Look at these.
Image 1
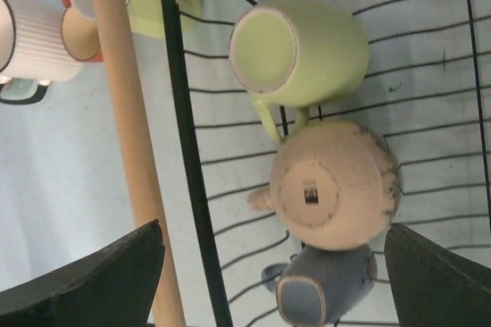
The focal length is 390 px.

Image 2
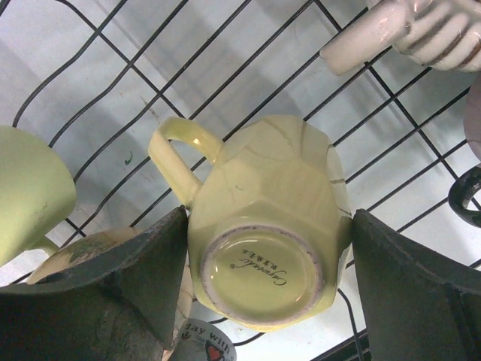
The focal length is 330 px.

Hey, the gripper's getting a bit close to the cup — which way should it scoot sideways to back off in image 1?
left
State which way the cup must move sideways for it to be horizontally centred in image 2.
right
